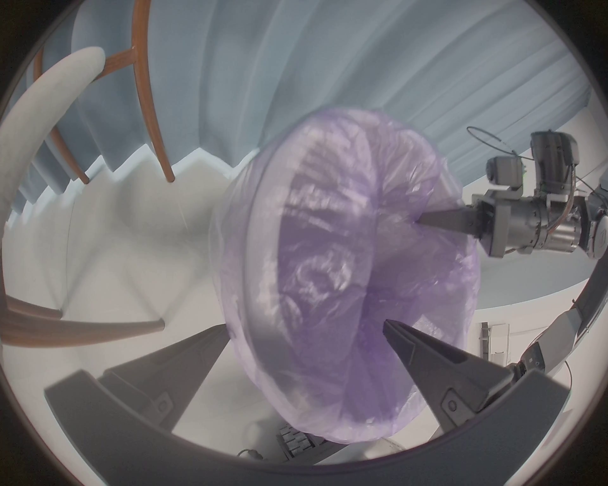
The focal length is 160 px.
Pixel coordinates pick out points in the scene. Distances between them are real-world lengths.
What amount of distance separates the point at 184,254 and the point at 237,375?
0.35m

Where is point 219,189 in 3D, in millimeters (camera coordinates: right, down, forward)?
(-272, -175, 477)

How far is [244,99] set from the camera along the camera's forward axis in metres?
0.28

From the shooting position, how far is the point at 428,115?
0.48 metres

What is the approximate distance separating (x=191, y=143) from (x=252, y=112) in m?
0.23

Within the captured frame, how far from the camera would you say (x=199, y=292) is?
1.215 feet

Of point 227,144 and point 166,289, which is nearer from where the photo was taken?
point 166,289

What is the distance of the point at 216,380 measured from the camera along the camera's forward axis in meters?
0.31

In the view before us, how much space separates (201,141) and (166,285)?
0.45m

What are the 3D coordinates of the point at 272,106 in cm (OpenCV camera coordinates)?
(-9.4, -41.6, 39.9)

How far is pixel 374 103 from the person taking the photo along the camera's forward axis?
382 mm

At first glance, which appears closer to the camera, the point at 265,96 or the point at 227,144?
the point at 265,96

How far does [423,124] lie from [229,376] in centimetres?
117.7

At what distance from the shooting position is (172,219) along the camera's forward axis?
386 millimetres

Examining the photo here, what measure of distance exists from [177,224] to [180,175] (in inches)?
6.98

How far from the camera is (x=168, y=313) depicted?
0.32 m

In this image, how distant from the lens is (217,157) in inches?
18.31

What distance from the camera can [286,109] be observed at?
1.296 ft

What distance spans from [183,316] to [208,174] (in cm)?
43.9

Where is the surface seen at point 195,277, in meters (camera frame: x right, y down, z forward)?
(-0.284, 0.090, 0.377)
